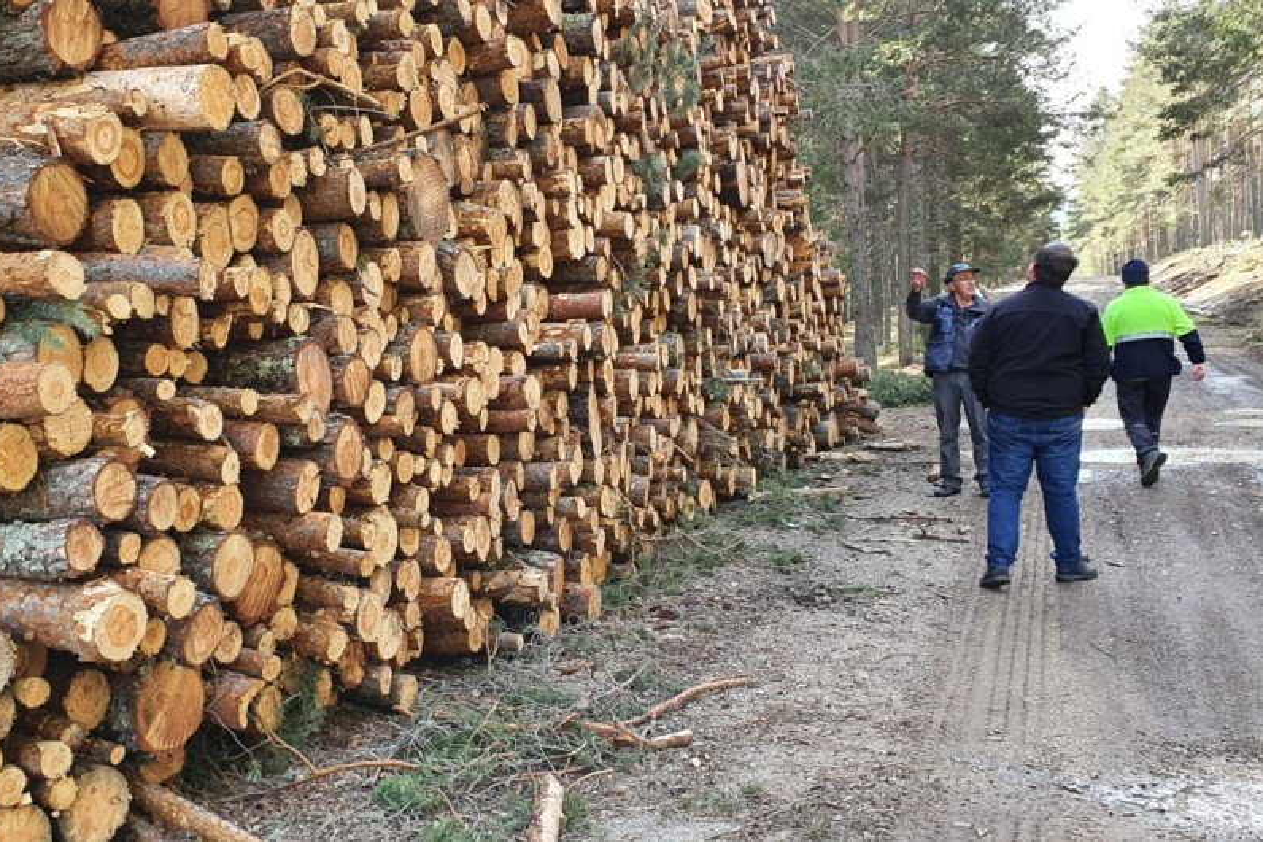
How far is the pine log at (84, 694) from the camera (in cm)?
388.3
